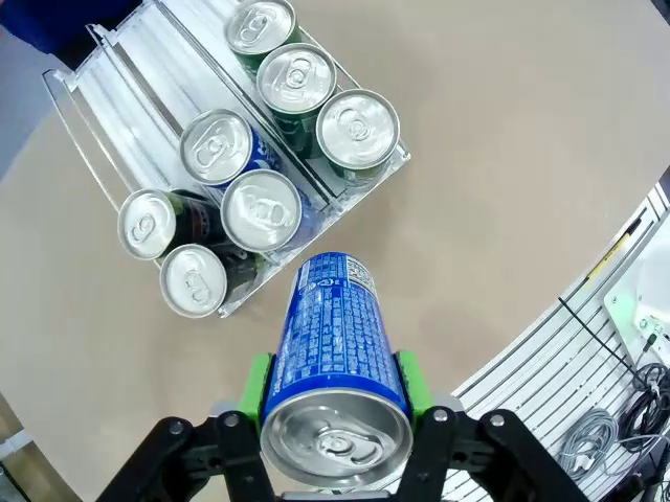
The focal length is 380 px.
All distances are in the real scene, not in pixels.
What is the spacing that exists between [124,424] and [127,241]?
0.961 feet

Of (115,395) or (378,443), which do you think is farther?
(115,395)

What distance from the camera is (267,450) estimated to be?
0.107 m

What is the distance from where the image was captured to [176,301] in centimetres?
25.5

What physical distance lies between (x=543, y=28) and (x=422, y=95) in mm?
194

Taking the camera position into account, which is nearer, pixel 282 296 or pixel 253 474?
pixel 253 474

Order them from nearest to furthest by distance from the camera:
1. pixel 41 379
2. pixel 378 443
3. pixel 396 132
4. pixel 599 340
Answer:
pixel 378 443, pixel 396 132, pixel 41 379, pixel 599 340

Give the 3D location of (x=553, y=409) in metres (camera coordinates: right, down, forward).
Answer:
(0.354, 0.254, 0.512)

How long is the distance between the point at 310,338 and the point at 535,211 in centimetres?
32.9

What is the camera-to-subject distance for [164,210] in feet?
0.817

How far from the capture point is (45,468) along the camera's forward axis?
40.92 inches

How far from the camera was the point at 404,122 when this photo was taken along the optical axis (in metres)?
0.361

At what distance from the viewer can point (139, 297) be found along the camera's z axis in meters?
0.384

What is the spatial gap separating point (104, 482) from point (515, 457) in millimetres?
581

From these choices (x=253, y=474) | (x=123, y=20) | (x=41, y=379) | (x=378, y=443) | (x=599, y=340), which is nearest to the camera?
(x=253, y=474)

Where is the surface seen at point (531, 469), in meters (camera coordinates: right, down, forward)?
(0.050, 0.055, 0.077)

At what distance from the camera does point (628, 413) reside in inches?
19.44

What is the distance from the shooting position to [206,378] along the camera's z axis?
387 mm

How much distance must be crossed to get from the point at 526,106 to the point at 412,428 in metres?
0.376

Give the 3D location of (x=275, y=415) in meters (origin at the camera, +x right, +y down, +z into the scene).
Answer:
(-0.018, 0.047, 0.103)

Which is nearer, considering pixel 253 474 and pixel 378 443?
pixel 253 474

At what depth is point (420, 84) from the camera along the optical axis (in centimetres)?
35.8

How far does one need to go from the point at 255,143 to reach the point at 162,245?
0.322 ft
